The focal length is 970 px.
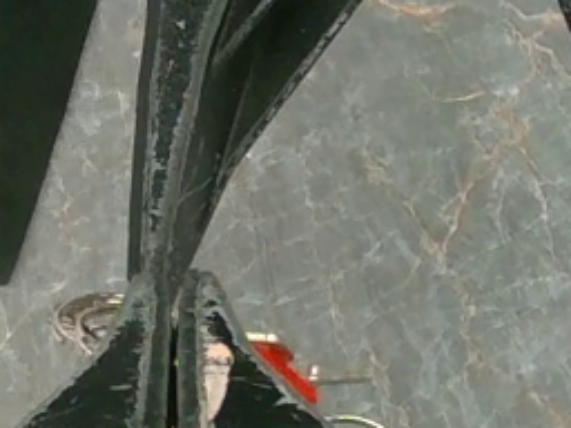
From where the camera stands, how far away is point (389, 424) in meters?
0.48

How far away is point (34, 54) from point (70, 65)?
1.5cm

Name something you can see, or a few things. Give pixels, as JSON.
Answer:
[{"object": "red tag", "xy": [282, 364]}]

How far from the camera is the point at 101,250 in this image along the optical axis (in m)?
0.59

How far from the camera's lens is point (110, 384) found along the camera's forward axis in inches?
3.98

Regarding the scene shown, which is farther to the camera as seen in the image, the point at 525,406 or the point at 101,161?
the point at 101,161

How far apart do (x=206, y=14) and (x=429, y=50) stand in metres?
0.44

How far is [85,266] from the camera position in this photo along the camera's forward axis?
1.948ft

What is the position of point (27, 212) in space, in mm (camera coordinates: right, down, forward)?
(-44, 0, 160)

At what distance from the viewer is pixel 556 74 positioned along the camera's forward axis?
52.6 cm

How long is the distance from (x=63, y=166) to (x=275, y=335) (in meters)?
0.21

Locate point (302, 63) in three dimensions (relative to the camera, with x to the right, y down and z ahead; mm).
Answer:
(3, -27, 175)

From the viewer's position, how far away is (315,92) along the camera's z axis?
1.913 feet

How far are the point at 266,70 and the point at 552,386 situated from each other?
12.90 inches

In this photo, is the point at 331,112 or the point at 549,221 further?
the point at 331,112

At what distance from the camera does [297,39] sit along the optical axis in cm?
17.5

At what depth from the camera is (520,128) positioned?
1.707ft

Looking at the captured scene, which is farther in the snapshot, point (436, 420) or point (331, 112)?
point (331, 112)
